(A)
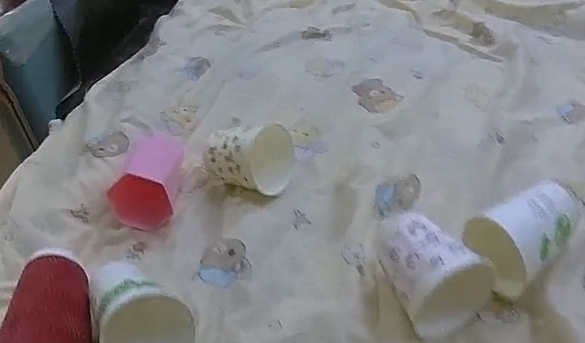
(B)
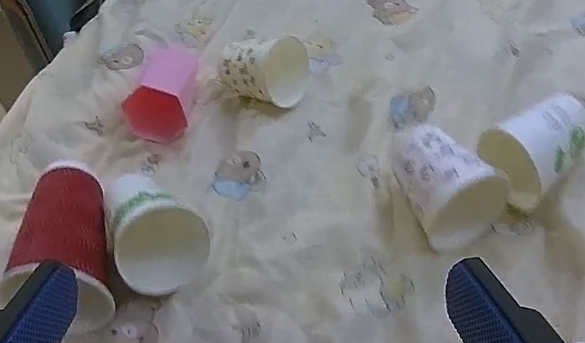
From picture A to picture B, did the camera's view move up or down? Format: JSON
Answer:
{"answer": "down"}
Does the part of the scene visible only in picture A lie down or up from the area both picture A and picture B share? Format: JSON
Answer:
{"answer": "up"}
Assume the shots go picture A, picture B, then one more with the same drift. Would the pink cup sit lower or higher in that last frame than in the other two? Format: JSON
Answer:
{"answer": "higher"}
